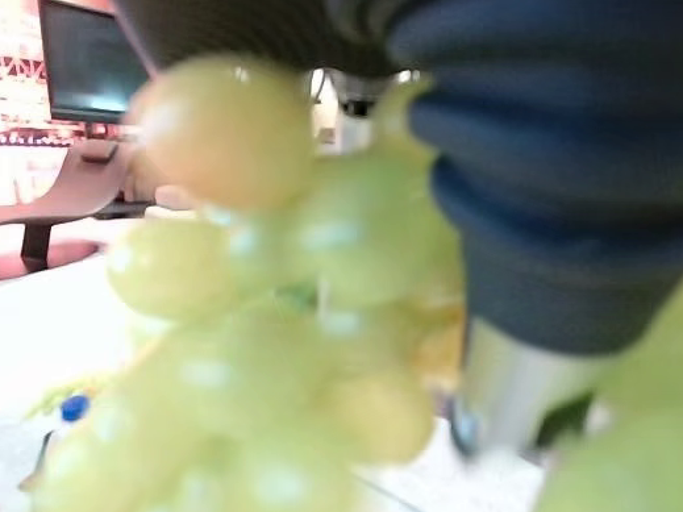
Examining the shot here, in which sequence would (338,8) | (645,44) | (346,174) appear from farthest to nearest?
(346,174) → (338,8) → (645,44)

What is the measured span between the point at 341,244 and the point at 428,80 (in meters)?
0.04

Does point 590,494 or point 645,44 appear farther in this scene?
point 590,494

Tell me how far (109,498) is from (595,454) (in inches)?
3.39

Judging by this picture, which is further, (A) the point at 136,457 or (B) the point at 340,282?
(B) the point at 340,282

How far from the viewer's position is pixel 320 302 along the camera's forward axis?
4.07 inches

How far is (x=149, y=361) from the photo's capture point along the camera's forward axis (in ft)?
0.25

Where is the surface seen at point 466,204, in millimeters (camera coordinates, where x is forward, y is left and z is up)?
(66, -20, 8)

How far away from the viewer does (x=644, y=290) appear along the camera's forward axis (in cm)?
6.1

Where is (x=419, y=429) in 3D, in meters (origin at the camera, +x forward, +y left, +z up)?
(0.081, -0.016, -0.035)

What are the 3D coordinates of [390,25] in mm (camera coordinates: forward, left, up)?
(72, -8, 39)

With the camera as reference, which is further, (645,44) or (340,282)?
(340,282)

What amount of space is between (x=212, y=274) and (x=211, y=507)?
5.0 cm

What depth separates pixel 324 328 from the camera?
0.10m

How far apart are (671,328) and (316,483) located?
7.1 cm

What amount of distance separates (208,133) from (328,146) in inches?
0.99

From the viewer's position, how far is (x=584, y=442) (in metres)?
0.08

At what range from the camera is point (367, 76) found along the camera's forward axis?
0.284 ft

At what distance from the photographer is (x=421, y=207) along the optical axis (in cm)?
8.2

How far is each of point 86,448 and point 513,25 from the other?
0.286 feet

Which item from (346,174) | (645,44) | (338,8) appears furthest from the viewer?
(346,174)

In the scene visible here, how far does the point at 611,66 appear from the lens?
0.162 feet

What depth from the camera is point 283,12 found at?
73 millimetres
